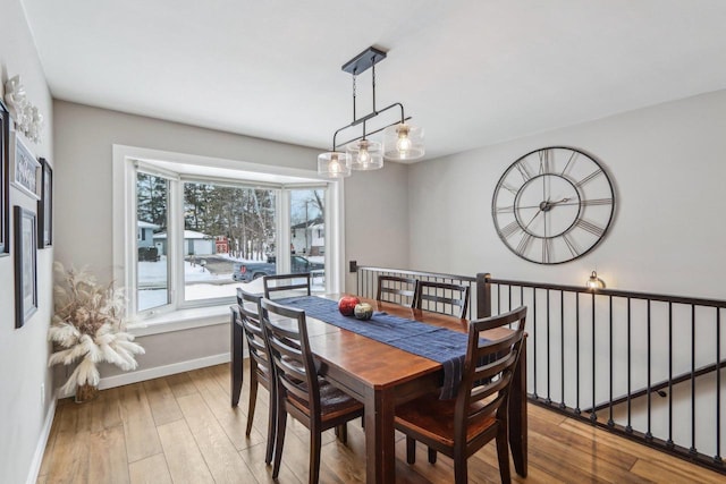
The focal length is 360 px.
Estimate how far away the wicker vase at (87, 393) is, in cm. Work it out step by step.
Endpoints: (75, 393), (98, 393)
Actual span ≈ 17.8 cm
Span in pixels = 98 − 75 = 23 px
Depth = focal length × actual span / span in pixels = 360 × 17.8 / 23 = 278.6 cm
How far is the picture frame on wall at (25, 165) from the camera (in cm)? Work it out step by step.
Endpoints: (12, 131), (38, 199)
Actual span ≈ 34.4 cm
Span in pixels = √((38 − 12)² + (199 − 131)²) = 73 px
Depth = focal length × actual span / span in pixels = 360 × 34.4 / 73 = 169.6 cm
